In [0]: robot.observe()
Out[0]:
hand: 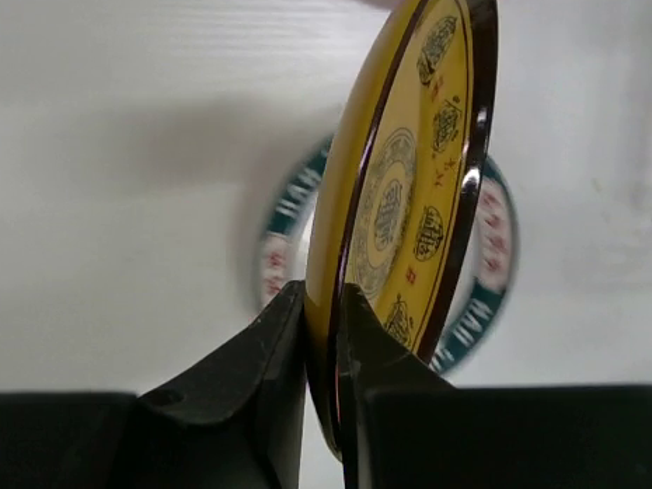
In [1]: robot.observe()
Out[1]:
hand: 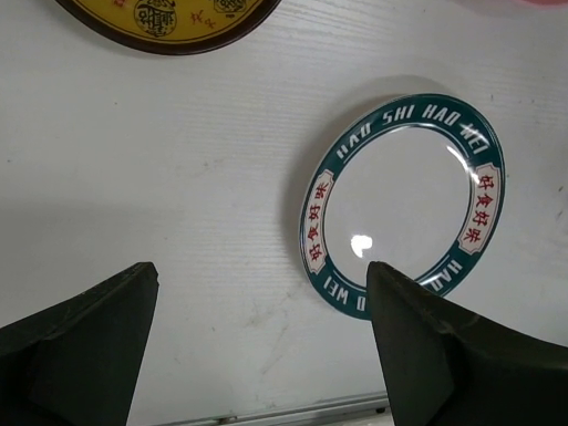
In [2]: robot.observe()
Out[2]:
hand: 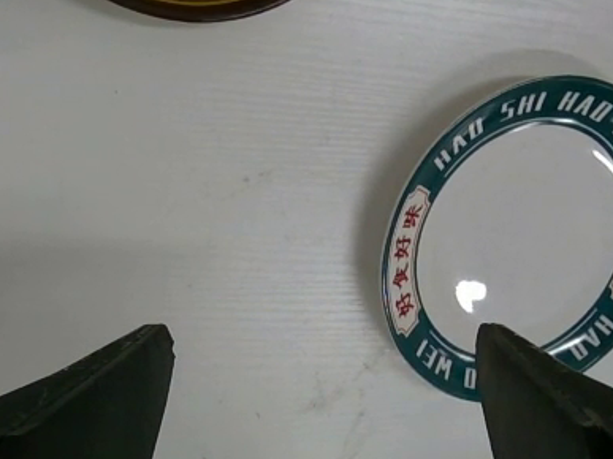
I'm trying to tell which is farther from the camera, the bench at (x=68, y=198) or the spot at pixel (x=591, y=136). the spot at pixel (x=591, y=136)
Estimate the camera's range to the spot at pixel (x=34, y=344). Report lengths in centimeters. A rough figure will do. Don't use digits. twenty-seven centimetres
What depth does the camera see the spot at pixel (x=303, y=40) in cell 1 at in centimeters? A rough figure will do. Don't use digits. twenty-seven centimetres
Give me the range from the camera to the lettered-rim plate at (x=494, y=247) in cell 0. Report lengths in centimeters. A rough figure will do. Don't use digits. thirty-six centimetres
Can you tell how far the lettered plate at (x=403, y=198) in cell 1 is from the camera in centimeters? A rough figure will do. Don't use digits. thirty-three centimetres
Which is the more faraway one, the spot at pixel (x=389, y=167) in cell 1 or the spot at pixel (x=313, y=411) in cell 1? the spot at pixel (x=313, y=411) in cell 1
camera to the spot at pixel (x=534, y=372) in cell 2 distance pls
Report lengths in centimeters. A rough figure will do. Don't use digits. ten centimetres
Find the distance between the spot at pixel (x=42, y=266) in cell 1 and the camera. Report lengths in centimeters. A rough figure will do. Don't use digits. twenty-six centimetres
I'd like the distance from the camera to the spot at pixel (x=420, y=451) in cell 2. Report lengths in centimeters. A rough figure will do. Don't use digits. thirty-six centimetres
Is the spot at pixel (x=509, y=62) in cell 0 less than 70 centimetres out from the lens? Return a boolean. true
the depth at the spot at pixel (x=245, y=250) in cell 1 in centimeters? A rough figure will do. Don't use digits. thirty centimetres
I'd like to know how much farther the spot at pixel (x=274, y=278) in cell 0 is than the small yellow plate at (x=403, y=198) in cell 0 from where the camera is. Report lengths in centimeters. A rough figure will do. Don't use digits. twelve centimetres
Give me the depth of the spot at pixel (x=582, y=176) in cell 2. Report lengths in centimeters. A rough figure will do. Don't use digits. thirty-two centimetres
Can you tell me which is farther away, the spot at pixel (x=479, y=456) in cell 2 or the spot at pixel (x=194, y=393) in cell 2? the spot at pixel (x=479, y=456) in cell 2
